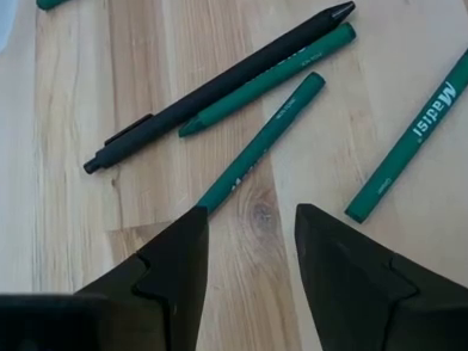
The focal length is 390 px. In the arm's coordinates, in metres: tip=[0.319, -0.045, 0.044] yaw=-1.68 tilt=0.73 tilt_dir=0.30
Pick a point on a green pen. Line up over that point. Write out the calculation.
Green pen: pixel (467, 68)
Going straight down, the gripper lands at: (287, 241)
Offset right in the image ≈ 0.072 m
Offset up in the image ≈ 0.059 m
Image right, in the arm's axes = (cos(yaw), sin(yaw)) = (cos(-1.68), sin(-1.68)) = (-0.109, -0.994)
Image up, in the arm's axes = (-sin(yaw), cos(yaw)) = (0.994, -0.109)
Move = offset right × image right + offset up × image up = 0.072 × (-0.109, -0.994) + 0.059 × (0.994, -0.109) = (0.051, -0.078) m
Target = tip + move = (0.319, -0.045) + (0.051, -0.078) = (0.370, -0.123) m
Distance to move = √(0.051² + (-0.078)²) = 0.093 m
Already lined up (within 0.02 m)? 0.093 ≥ 0.02, so no
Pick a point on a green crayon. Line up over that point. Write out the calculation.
Green crayon: pixel (339, 38)
Going straight down, the gripper lands at: (287, 241)
Offset right in the image ≈ 0.028 m
Offset up in the image ≈ 0.081 m
Image right, in the arm's axes = (cos(yaw), sin(yaw)) = (cos(-1.68), sin(-1.68)) = (-0.109, -0.994)
Image up, in the arm's axes = (-sin(yaw), cos(yaw)) = (0.994, -0.109)
Move = offset right × image right + offset up × image up = 0.028 × (-0.109, -0.994) + 0.081 × (0.994, -0.109) = (0.077, -0.037) m
Target = tip + move = (0.319, -0.045) + (0.077, -0.037) = (0.396, -0.082) m
Distance to move = √(0.077² + (-0.037)²) = 0.085 m
Already lined up (within 0.02 m)? 0.085 ≥ 0.02, so no
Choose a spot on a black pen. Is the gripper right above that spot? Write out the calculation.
Black pen: pixel (151, 128)
Going straight down, the gripper lands at: (287, 241)
Offset right in the image ≈ -0.060 m
Offset up in the image ≈ 0.053 m
Image right, in the arm's axes = (cos(yaw), sin(yaw)) = (cos(-1.68), sin(-1.68)) = (-0.109, -0.994)
Image up, in the arm's axes = (-sin(yaw), cos(yaw)) = (0.994, -0.109)
Move = offset right × image right + offset up × image up = -0.060 × (-0.109, -0.994) + 0.053 × (0.994, -0.109) = (0.059, 0.054) m
Target = tip + move = (0.319, -0.045) + (0.059, 0.054) = (0.378, 0.009) m
Distance to move = √(0.059² + 0.054²) = 0.080 m
Lined up (within 0.02 m)? 0.080 ≥ 0.02, so no
